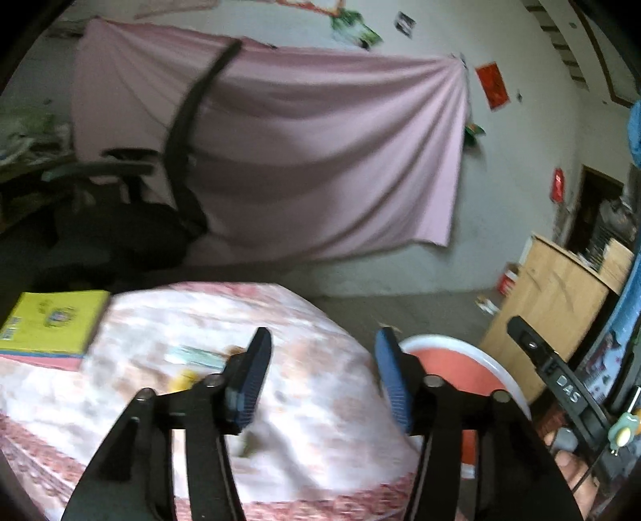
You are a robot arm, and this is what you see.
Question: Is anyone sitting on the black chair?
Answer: No, the black chair is unoccupied.

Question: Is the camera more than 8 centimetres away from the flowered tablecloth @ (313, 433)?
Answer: Yes

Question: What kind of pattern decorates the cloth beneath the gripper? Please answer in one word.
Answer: Floral

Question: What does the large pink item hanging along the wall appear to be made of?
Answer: It appears to be made of fabric.

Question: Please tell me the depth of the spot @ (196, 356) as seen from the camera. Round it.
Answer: 24 centimetres

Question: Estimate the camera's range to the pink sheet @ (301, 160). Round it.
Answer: 92 centimetres

